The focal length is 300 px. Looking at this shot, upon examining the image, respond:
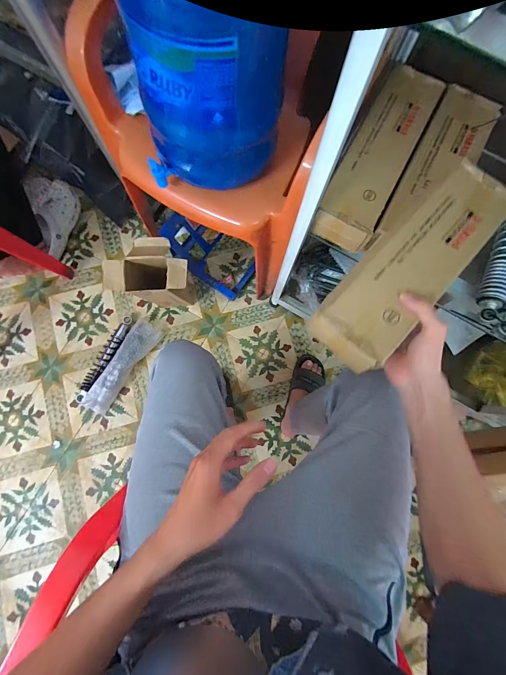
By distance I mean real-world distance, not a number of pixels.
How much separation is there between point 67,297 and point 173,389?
2.452ft

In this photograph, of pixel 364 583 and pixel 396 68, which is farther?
pixel 396 68

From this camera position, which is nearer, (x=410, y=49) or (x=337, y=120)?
(x=337, y=120)

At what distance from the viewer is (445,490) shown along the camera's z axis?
1.155 ft

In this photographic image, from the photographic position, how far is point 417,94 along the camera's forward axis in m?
0.536

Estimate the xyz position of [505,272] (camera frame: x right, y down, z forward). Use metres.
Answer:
(0.451, -0.117, 0.534)

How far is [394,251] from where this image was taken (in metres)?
0.418

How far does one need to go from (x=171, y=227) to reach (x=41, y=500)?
916 millimetres

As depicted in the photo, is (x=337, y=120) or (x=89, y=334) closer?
(x=337, y=120)

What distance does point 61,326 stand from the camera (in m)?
1.001

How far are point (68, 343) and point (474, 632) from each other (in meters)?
1.115

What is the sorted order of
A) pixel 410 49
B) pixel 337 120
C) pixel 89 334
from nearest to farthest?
pixel 337 120
pixel 410 49
pixel 89 334

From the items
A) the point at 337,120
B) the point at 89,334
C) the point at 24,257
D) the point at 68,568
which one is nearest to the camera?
the point at 337,120

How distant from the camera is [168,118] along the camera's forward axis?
519 millimetres

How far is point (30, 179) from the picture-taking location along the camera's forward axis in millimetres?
988

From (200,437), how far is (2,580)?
90.2cm

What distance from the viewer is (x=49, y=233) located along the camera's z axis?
37.35 inches

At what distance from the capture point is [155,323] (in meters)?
1.014

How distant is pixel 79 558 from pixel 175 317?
0.722 metres

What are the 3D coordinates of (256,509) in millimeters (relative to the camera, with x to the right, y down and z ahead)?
(6, 246, 429)

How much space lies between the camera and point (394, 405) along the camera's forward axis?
0.476 metres

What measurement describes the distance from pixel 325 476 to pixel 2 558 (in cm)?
103.6

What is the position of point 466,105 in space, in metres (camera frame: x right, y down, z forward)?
(0.385, -0.419, 0.539)
